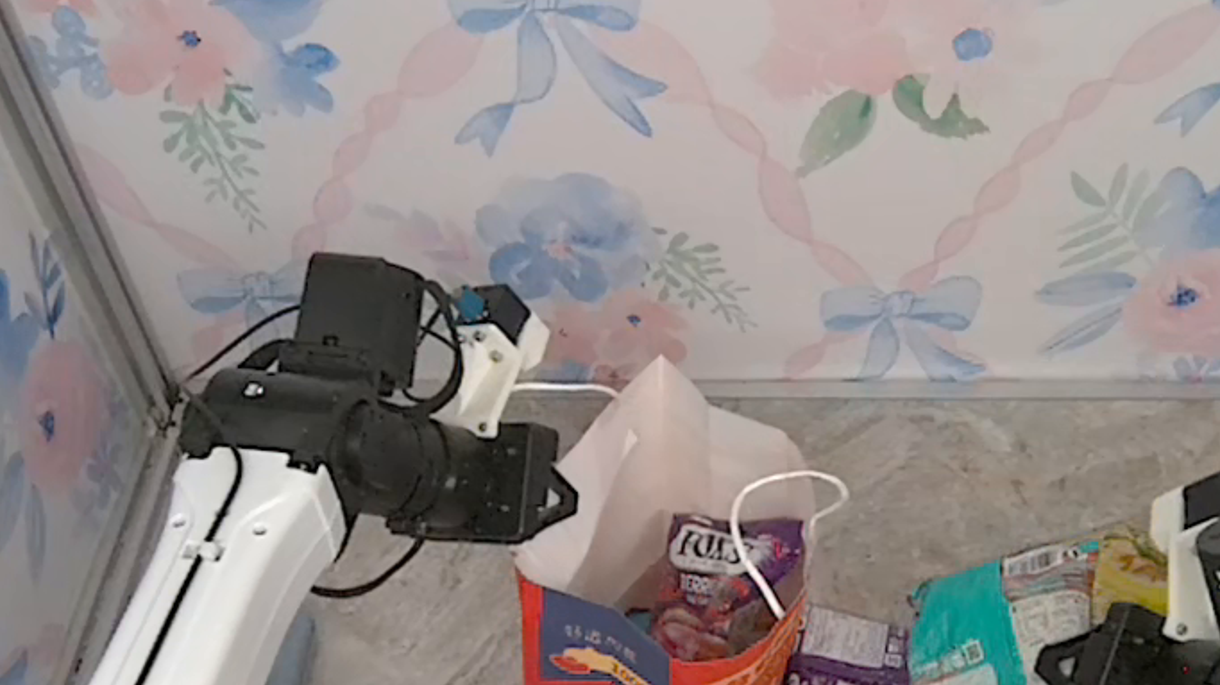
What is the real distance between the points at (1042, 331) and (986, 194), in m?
0.166
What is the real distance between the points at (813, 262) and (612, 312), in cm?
18.6
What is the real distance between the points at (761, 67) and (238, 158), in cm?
42.8
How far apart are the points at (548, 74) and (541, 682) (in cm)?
48.5
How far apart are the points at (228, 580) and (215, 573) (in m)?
0.006
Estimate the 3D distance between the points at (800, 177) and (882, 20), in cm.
14.9
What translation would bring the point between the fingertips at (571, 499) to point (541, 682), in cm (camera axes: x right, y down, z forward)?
-1.8, 11.4, -0.7
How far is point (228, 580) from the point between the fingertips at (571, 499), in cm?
33.0
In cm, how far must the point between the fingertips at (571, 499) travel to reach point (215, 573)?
33.1
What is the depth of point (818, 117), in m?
1.059
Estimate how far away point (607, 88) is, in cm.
103.9
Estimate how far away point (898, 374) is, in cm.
126.9
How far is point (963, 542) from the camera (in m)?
1.121
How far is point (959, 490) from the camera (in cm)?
116.4
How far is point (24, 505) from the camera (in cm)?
105.3
